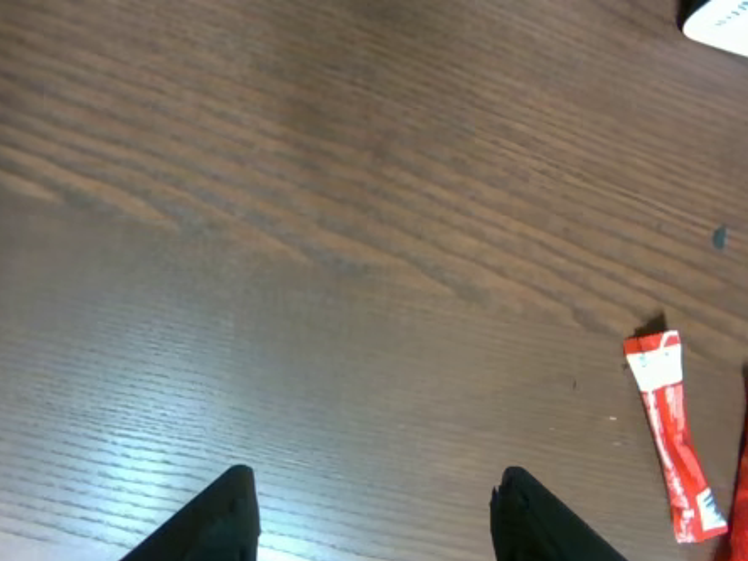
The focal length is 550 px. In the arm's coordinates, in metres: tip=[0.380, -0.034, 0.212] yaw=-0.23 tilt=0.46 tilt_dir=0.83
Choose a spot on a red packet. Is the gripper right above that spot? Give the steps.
Red packet: pixel (654, 352)
Spot straight below the gripper: (277, 338)
Error right in the image ≈ 0.237 m
Error up in the image ≈ -0.011 m
Image right, in the arm's axes = (cos(yaw), sin(yaw)) = (cos(-0.23), sin(-0.23)) = (0.974, -0.228)
Image up, in the arm's axes = (-sin(yaw), cos(yaw)) = (0.228, 0.974)
Move = error right × image right + error up × image up = 0.237 × (0.974, -0.228) + (-0.011) × (0.228, 0.974) = (0.228, -0.065) m
Goal = tip + move = (0.380, -0.034) + (0.228, -0.065) = (0.608, -0.099) m
Distance to move = √(0.228² + (-0.065)²) = 0.237 m
Lined up (within 0.02 m)? 0.237 ≥ 0.02, so no
